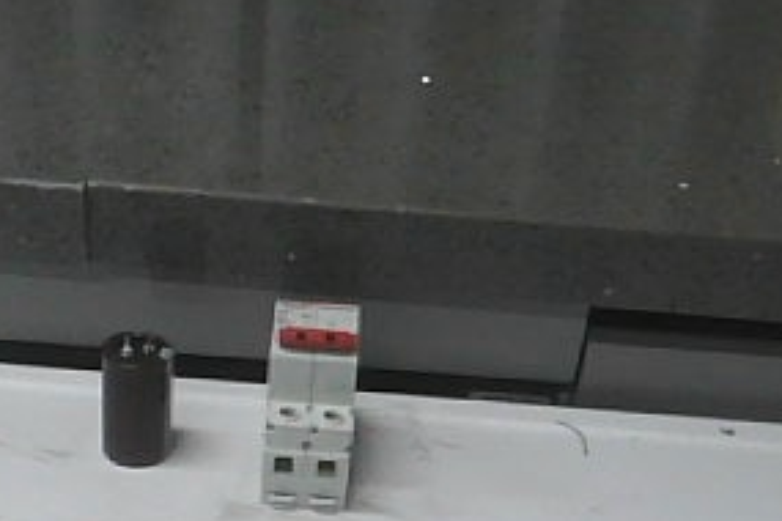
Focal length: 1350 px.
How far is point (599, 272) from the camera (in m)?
0.581
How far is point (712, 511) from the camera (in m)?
0.569
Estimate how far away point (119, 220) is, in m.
0.587
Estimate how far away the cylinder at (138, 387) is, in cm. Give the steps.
Real size ≈ 5.7 cm
Endpoints: (138, 333), (138, 464)
Apparent size = 464 - 333 = 131 px
Distance from the camera = focal length * real size / apparent size = 1350 * 5.7 / 131 = 58.7 cm
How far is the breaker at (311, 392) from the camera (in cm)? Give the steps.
Real size ≈ 8.3 cm
Endpoints: (305, 504), (317, 302)
Apparent size = sqrt((317 - 305)^2 + (504 - 302)^2) = 202 px
Distance from the camera = focal length * real size / apparent size = 1350 * 8.3 / 202 = 55.5 cm
